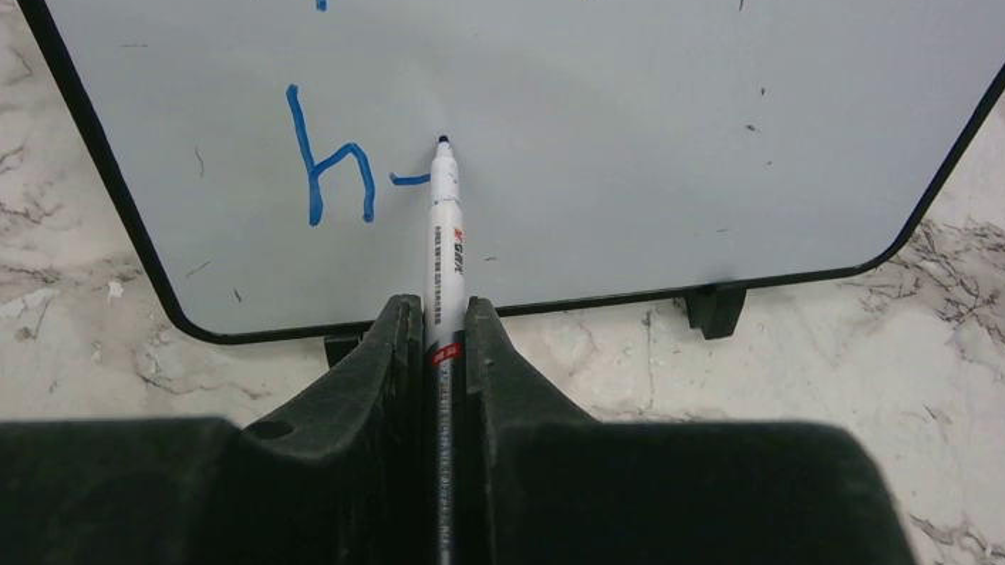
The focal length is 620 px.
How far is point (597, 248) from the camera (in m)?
0.236
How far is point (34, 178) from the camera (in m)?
0.264
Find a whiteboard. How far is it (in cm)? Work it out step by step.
Position in the image: (702, 61)
Edges: (76, 115), (982, 115)
Size in pixels = 982 - 76 = 906 px
True size: about 29.6 cm
Distance = focal length * true size / size in pixels = 620 * 29.6 / 906 = 20.3 cm
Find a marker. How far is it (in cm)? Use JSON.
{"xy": [442, 278], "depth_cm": 15.0}
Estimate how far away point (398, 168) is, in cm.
20.0
